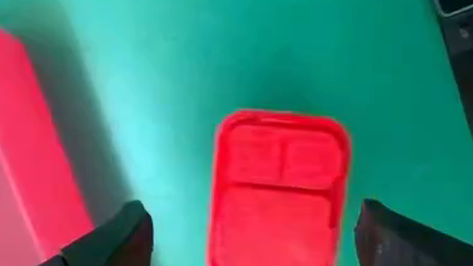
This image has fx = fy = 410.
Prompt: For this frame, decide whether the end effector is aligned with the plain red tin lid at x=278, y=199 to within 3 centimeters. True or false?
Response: True

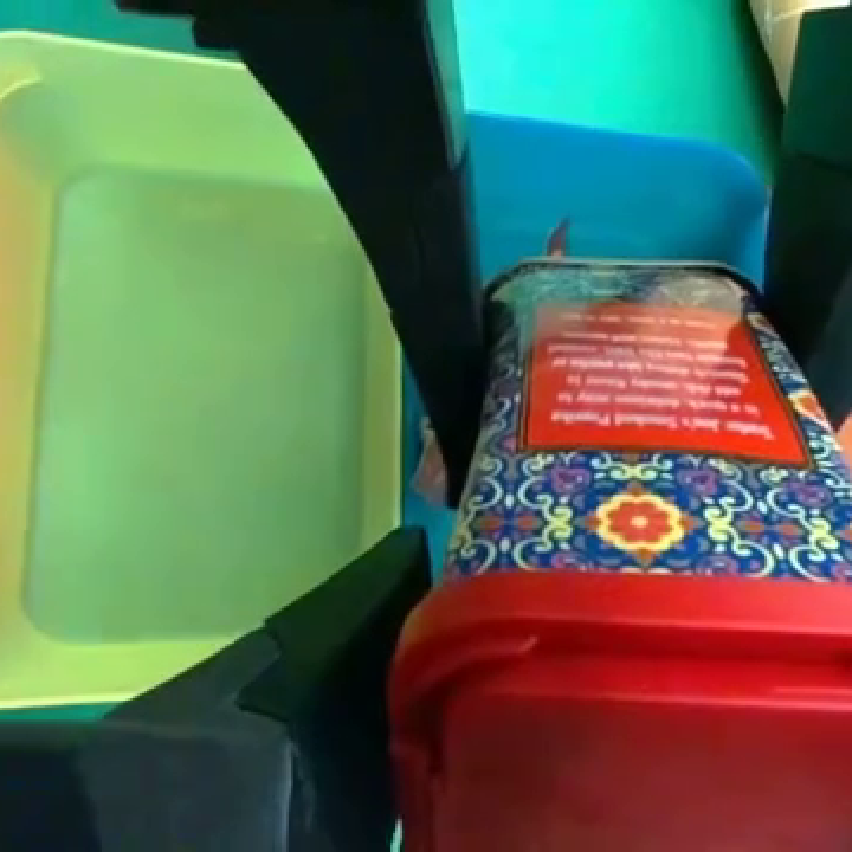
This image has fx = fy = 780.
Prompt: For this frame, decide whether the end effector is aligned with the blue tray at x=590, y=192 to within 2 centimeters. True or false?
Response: False

